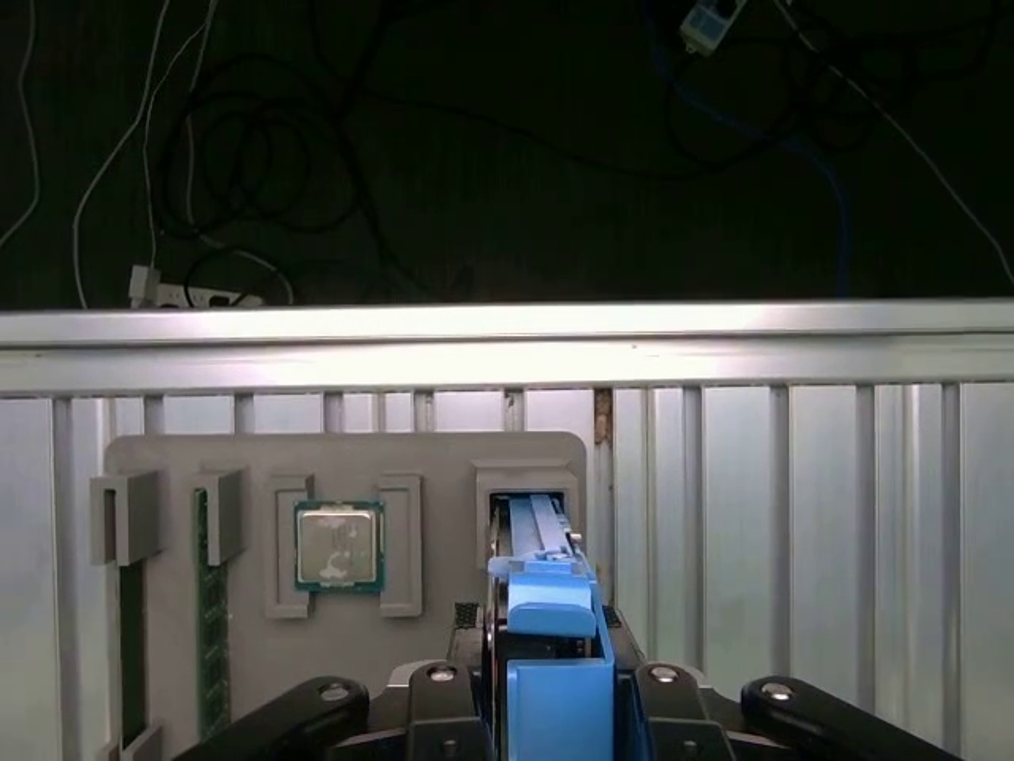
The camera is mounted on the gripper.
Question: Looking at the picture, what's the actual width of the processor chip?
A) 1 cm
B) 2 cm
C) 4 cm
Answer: C

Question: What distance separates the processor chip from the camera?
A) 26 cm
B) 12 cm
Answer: A

